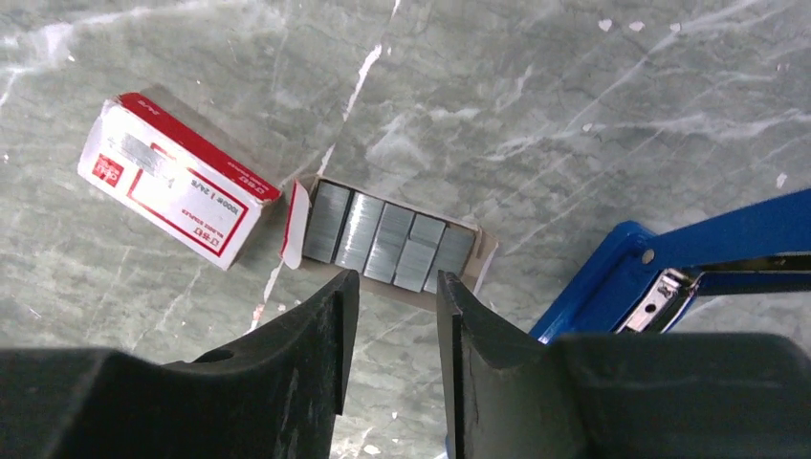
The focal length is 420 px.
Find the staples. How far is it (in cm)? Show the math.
Position in the image: (387, 244)
Opposite edges: (373, 238), (402, 248)
Size in the image = √((402 - 373)² + (248 - 238)²) = 31 px
Real size ≈ 1.3 cm
Distance = focal length × real size / size in the image = 420 × 1.3 / 31 = 17.6 cm
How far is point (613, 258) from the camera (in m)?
0.168
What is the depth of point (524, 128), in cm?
16.0
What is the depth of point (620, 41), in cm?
14.7
